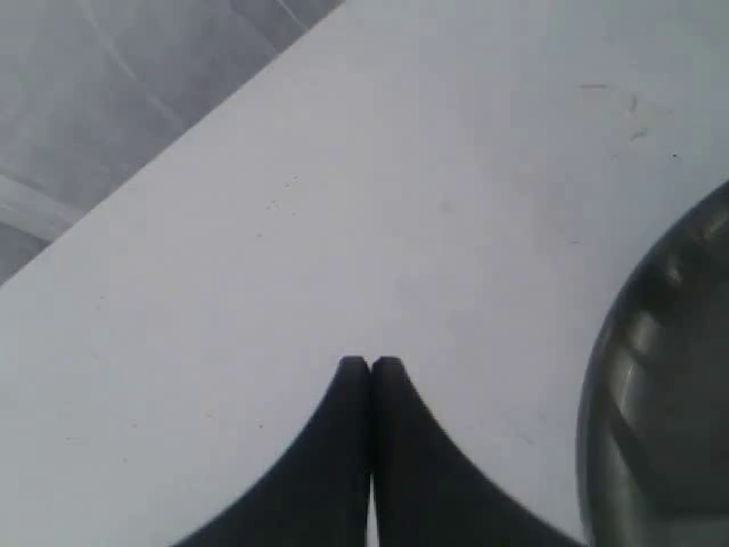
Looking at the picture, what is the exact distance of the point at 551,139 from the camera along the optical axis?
29.6cm

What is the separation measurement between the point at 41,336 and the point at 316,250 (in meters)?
0.288

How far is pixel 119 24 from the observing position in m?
0.502

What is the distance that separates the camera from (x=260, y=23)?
1.767 ft

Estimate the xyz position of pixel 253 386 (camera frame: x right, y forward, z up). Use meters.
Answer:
(-0.065, 0.336, -0.083)

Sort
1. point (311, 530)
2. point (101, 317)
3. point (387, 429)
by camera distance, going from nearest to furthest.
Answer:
point (311, 530) → point (387, 429) → point (101, 317)

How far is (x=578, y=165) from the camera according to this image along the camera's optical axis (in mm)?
281

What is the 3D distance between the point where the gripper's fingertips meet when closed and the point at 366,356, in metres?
0.184

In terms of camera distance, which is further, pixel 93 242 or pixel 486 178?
pixel 93 242

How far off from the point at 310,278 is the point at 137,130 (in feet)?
1.129

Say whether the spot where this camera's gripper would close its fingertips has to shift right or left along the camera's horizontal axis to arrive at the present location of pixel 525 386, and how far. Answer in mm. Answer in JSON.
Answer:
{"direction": "right", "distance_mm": 71}

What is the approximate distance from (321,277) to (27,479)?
27.3 cm

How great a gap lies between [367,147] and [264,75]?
0.521 ft

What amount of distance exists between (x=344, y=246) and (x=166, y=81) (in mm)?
323

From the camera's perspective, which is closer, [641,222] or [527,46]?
[641,222]

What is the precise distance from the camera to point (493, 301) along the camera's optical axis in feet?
0.904

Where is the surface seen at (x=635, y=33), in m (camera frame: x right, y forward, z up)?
(0.142, 0.295, 0.112)

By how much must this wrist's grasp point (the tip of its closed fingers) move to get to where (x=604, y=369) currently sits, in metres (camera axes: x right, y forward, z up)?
(0.095, 0.106, -0.017)

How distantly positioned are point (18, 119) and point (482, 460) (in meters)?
0.530

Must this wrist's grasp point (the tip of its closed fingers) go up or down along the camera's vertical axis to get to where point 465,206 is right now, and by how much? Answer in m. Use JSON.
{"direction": "up", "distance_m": 0.055}

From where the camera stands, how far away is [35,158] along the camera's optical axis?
1.903 ft

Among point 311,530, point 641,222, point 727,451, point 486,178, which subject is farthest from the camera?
point 486,178

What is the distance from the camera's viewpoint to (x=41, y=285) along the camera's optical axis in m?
0.526

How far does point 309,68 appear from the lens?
444 millimetres

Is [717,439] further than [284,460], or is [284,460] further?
[717,439]

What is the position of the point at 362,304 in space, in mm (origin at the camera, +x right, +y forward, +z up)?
(0, 317, -32)

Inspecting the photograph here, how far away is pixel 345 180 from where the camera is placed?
0.367 m
